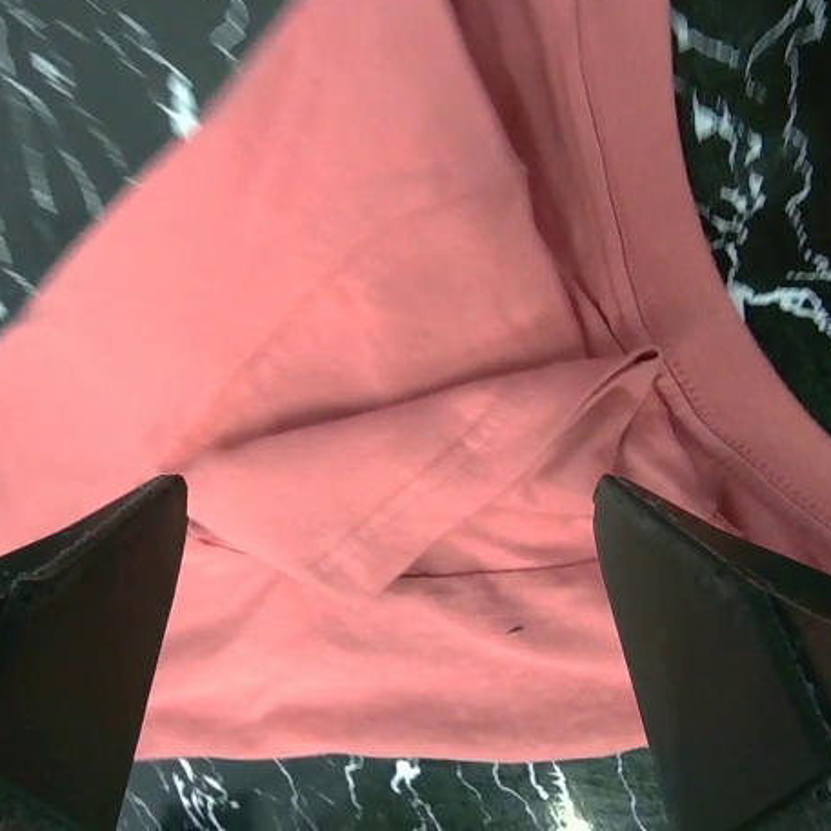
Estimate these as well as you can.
From the lens, the pink cloth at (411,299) is about 23.7 cm away.
